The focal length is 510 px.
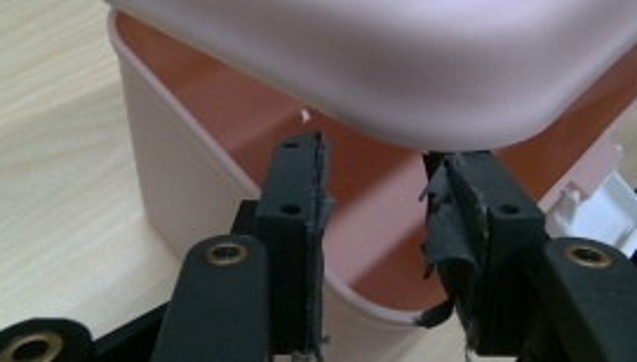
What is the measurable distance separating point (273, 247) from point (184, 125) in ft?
0.32

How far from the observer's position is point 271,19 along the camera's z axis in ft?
0.31

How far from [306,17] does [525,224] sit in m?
0.05

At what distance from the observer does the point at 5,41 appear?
0.33 meters

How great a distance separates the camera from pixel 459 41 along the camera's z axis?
7.8 cm

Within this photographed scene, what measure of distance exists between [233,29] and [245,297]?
0.06m

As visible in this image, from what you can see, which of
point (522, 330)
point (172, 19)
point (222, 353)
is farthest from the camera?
point (172, 19)

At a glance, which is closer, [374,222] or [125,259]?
[125,259]

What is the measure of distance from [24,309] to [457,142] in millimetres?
230

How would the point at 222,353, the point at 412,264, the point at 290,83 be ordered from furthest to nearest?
the point at 412,264 > the point at 290,83 > the point at 222,353

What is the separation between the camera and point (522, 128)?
0.287 feet

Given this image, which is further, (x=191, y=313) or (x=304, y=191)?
(x=304, y=191)

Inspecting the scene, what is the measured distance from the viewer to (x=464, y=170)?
0.09 metres

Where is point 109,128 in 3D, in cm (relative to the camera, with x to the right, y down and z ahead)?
(-12.4, -3.2, 30.5)

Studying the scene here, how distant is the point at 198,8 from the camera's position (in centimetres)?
11.7

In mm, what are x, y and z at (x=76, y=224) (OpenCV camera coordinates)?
(-124, 22, 268)

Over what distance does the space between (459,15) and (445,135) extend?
0.066 ft

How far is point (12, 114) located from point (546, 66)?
303 mm

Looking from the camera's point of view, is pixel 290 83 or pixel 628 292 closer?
pixel 628 292

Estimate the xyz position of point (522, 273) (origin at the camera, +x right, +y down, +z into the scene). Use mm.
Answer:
(30, 14, 75)

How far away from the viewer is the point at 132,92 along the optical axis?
0.626ft

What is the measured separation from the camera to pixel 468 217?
85mm

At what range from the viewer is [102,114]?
0.31 meters
